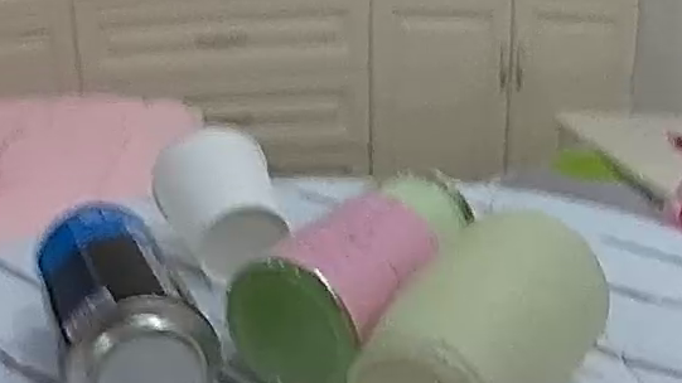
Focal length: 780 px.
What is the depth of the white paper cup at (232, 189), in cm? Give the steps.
Actual size ≈ 6.4 cm
Endpoints: (172, 230), (266, 167)
Apparent size = √((266 - 172)² + (230 - 167)²) = 113 px
Distance = focal length · actual size / apparent size = 780 · 6.4 / 113 = 44.2 cm
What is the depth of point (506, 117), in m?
2.154
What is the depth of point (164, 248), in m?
0.473
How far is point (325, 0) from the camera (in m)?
1.957
